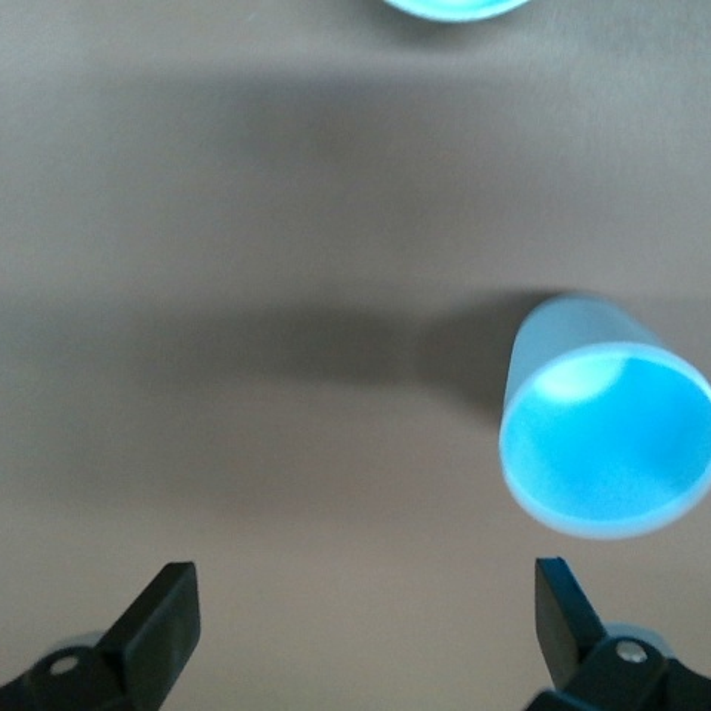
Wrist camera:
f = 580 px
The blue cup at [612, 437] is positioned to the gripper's right.
